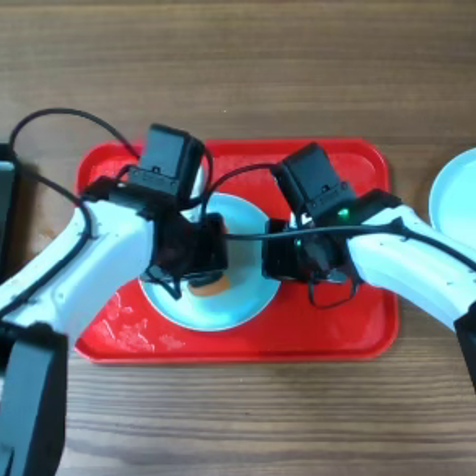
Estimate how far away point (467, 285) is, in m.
0.53
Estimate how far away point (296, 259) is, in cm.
82.0
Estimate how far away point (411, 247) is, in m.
0.59
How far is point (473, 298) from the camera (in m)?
0.51
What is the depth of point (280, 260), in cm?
83.6
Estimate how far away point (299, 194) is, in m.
0.75
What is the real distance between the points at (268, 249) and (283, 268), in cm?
2.7
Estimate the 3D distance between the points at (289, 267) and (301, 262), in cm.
2.8
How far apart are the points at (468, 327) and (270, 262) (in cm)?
37.3
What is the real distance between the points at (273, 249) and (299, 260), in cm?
3.7
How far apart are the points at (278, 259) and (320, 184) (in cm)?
13.4
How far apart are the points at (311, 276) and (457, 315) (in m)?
0.32
